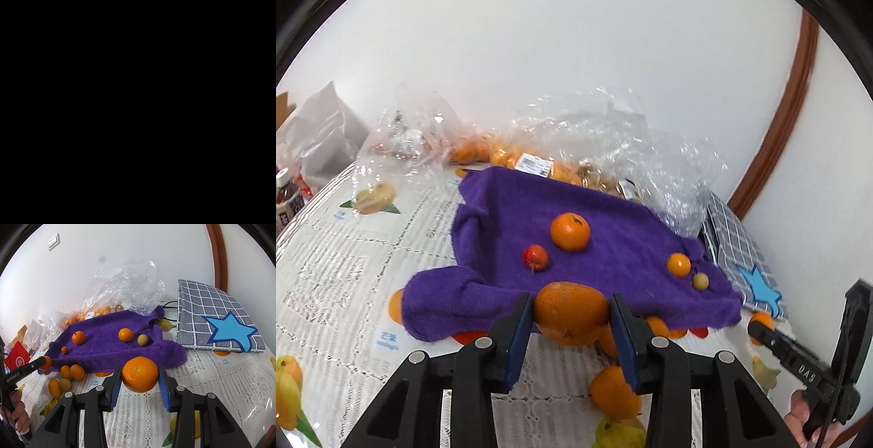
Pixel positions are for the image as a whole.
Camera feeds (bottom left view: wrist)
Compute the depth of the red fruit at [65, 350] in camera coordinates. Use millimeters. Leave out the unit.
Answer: 252
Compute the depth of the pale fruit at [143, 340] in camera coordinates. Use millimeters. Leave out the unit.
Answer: 217
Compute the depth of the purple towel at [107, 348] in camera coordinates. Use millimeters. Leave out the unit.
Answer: 243
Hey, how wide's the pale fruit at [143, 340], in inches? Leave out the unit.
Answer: 0.9
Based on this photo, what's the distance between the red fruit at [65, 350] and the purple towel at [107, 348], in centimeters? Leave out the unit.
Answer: 14.0
